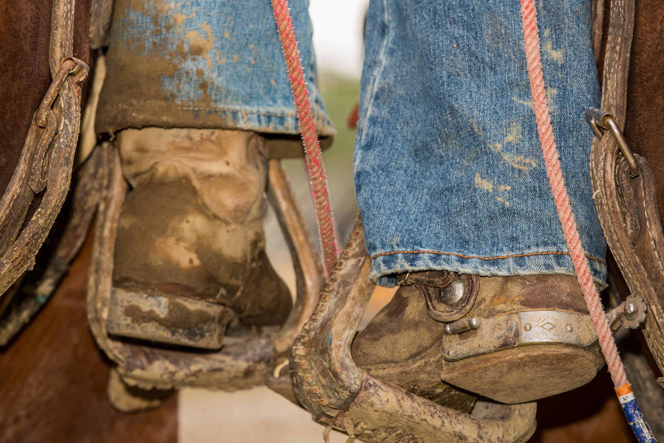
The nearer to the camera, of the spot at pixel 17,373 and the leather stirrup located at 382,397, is the leather stirrup located at 382,397.
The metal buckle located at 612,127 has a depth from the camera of 60.0cm.
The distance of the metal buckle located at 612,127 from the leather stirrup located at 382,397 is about 23.7cm.
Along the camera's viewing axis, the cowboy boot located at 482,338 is 60.7cm out.
